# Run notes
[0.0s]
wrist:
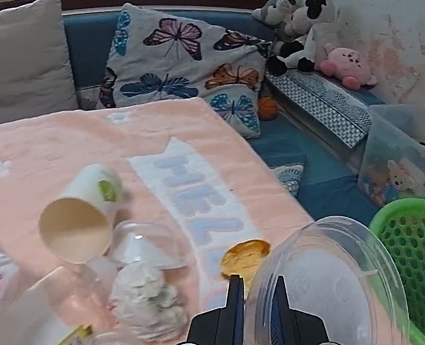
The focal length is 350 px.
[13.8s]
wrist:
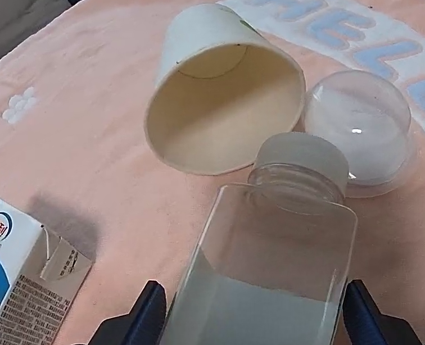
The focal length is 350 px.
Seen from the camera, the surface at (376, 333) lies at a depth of 7.8 centimetres.
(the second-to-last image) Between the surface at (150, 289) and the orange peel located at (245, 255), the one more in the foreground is the surface at (150, 289).
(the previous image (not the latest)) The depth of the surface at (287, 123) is 129.7 centimetres.
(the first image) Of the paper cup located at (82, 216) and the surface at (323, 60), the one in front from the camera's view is the paper cup located at (82, 216).
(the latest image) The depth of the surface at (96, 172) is 20.0 centimetres.
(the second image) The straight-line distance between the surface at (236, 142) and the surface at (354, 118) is 6.4 centimetres.
